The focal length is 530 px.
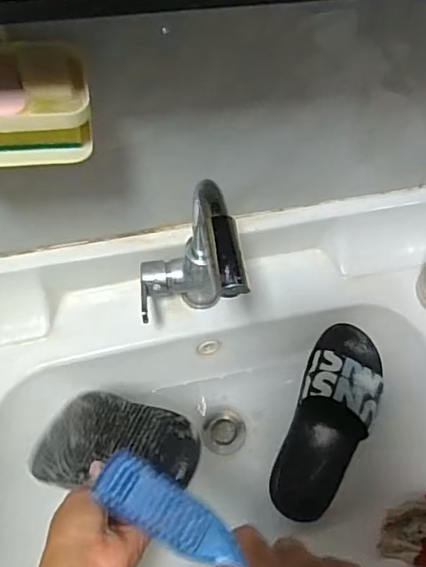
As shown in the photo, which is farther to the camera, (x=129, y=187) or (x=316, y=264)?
(x=316, y=264)

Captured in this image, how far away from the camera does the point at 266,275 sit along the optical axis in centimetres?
71.3

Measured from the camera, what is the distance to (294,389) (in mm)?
715

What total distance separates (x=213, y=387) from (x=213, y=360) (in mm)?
79

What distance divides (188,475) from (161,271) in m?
0.262

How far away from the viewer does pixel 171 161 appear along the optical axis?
0.583m

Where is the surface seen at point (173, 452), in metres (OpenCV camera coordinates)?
(-0.032, 0.141, 0.453)

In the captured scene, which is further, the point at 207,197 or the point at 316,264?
the point at 316,264

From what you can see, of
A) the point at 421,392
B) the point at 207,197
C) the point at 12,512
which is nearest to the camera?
the point at 207,197

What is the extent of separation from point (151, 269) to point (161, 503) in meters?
0.289

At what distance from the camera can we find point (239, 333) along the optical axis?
71.2cm

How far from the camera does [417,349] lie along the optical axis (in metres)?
0.664

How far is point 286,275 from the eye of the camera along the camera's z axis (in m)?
0.715

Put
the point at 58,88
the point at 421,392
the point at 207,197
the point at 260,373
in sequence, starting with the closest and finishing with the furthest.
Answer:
the point at 58,88
the point at 207,197
the point at 421,392
the point at 260,373

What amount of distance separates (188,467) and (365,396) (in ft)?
0.942

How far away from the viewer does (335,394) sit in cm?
63.1

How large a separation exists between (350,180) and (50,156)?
43.5 cm

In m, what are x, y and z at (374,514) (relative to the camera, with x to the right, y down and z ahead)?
(0.203, 0.289, 0.663)

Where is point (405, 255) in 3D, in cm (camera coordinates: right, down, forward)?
(27.3, -4.0, 72.9)

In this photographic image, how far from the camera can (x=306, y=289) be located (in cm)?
72.3

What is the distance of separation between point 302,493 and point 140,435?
25.8 centimetres

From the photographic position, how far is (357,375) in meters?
0.655

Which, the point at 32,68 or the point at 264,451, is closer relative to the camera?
the point at 32,68
